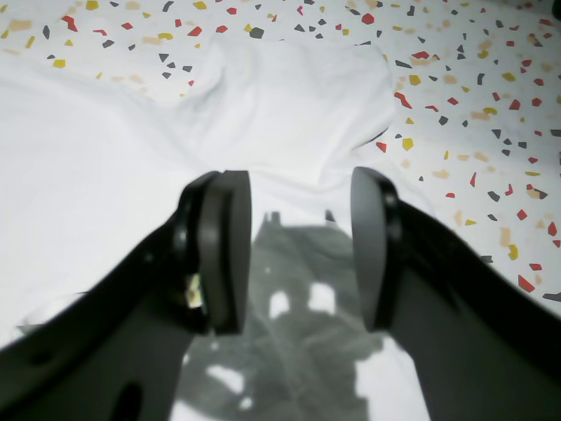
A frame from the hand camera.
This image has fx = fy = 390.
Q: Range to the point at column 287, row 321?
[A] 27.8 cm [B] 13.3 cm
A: [A] 27.8 cm
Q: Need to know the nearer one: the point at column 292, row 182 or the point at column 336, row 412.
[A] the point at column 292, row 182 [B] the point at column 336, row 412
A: [B] the point at column 336, row 412
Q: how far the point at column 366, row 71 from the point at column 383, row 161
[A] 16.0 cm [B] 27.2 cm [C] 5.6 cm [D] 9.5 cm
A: [D] 9.5 cm
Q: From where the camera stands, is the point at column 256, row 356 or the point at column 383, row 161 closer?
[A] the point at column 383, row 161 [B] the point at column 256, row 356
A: [B] the point at column 256, row 356
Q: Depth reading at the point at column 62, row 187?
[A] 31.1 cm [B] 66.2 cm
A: [A] 31.1 cm
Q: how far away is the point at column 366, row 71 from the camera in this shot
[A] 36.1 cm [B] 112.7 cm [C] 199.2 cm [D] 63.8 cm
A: [A] 36.1 cm
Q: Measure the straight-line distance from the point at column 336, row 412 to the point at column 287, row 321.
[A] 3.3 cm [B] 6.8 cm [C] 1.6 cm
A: [B] 6.8 cm
